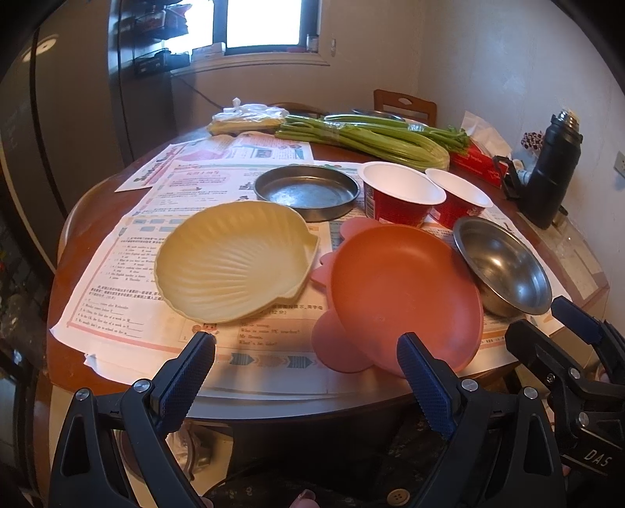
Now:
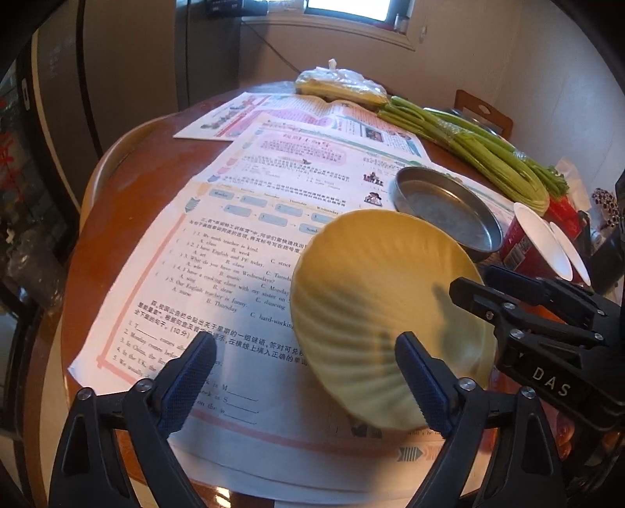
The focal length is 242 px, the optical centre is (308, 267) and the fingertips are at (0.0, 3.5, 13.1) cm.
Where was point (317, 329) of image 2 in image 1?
[169, 281]
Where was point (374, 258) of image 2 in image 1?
[211, 235]
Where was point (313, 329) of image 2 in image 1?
[166, 282]
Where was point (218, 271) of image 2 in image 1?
[133, 263]
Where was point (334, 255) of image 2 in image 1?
[181, 241]
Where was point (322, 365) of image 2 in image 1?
[172, 299]
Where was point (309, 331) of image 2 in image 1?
[163, 283]
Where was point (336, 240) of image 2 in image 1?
[182, 232]
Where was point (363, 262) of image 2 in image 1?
[203, 239]
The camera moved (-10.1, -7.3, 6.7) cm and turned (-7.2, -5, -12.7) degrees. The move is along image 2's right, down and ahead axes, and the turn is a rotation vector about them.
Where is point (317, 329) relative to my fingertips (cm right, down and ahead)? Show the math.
Same point in image 1: (169, 281)
Lens distortion: too large to triangulate
Estimated depth ≈ 12.4 cm
Right of the camera = (x - centre x) * depth / focal length = (317 - 308) * 12.4 / 242 = 0.5 cm
Down from the camera = (y - centre y) * depth / focal length = (329 - 267) * 12.4 / 242 = 3.2 cm
From the fingertips = (right, down, depth) - fingertips = (0.5, 3.2, 12.4) - (0.0, 3.5, 13.1) = (0.5, -0.3, -0.7) cm
Between the fingers? yes
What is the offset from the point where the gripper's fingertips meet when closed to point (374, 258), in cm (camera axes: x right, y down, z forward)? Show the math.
Same point in image 1: (211, 235)
Lens distortion: small
With the camera's turn undone = (211, 235) rotated by (7.2, 5, 12.7) degrees = (245, 187)
Disparity in x = 245 - 374 = -129 px
Pixels from centre = 245 - 308 = -63 px
Depth = (focal length * move right - pixels from centre * move ahead) / disparity = (242 * (-10.1) - (-63) * 6.7) / (-129) = (-2444.2 - (-422.1)) / (-129) = -2022.1 / (-129) = 15.7 cm
Right of the camera = (x - centre x) * depth / focal length = (374 - 308) * 15.7 / 242 = 4.3 cm
Down from the camera = (y - centre y) * depth / focal length = (258 - 267) * 15.7 / 242 = -0.6 cm
From the fingertips = (right, down, depth) - fingertips = (4.3, -0.6, 15.7) - (0.0, 3.5, 13.1) = (4.3, -4.1, 2.6) cm
Between the fingers? no
